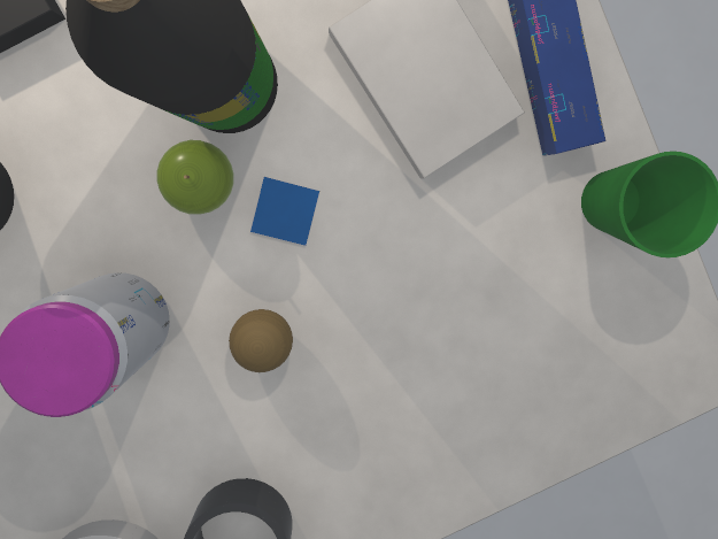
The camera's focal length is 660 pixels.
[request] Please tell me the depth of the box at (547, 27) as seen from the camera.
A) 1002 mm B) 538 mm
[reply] B)
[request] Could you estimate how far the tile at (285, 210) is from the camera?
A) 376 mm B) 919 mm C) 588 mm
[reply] C)
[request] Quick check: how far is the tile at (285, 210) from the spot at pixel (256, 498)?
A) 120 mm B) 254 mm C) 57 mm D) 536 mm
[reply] B)
